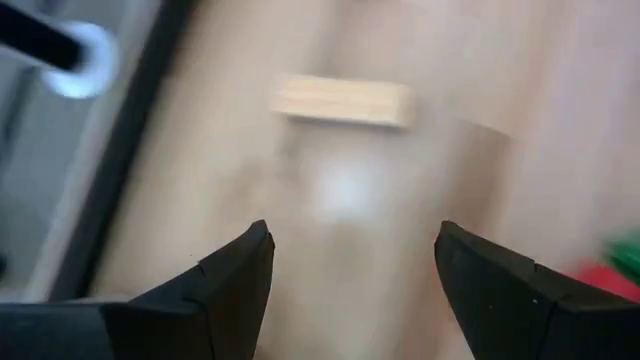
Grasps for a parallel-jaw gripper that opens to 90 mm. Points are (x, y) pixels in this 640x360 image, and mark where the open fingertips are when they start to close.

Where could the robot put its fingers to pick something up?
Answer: [[336, 143], [347, 69]]

